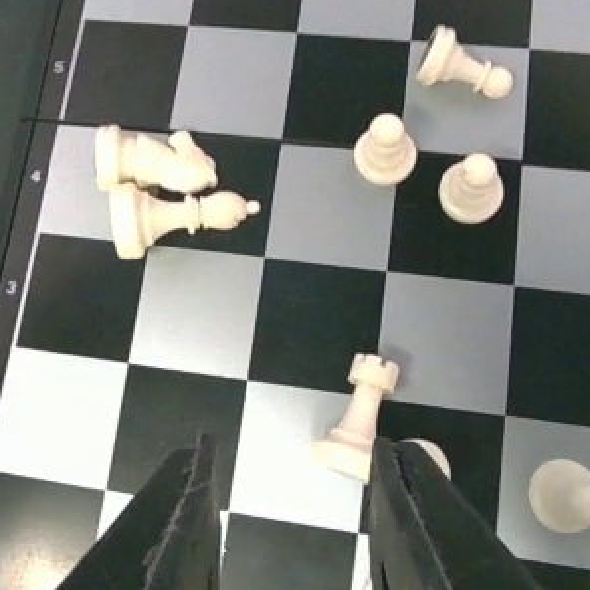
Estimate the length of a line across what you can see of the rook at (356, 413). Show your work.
True span ~ 2.8 cm
Endpoints: (337, 471), (375, 356)
Span in pixels = sqrt((375 - 337)**2 + (471 - 356)**2) = 121 px
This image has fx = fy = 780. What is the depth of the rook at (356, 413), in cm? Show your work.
Depth = focal length * true span / span in pixels = 780 * 2.8 / 121 = 18.0 cm
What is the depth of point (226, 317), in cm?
20.0
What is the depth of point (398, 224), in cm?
20.0
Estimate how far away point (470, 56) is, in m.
0.209
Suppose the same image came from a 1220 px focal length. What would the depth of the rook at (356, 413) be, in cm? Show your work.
Depth = focal length * true span / span in pixels = 1220 * 2.8 / 121 = 28.2 cm
